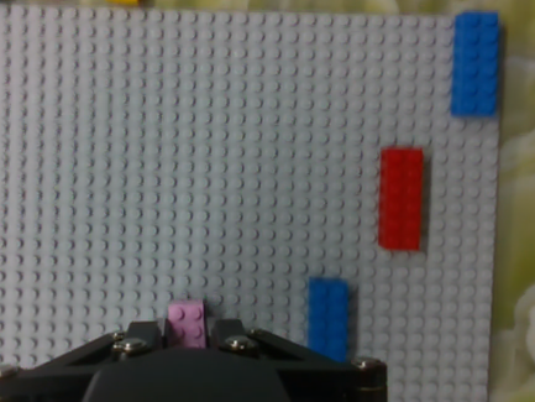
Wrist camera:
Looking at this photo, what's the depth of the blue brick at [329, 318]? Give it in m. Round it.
Roughly 0.25 m from the viewpoint.
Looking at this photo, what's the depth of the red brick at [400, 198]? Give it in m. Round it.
Roughly 0.25 m from the viewpoint.
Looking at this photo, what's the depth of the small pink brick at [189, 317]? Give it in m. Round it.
Roughly 0.25 m from the viewpoint.
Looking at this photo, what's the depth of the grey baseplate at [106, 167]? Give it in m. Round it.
Roughly 0.26 m from the viewpoint.
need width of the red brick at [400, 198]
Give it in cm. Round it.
Maybe 2 cm.
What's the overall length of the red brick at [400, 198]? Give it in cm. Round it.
5 cm.
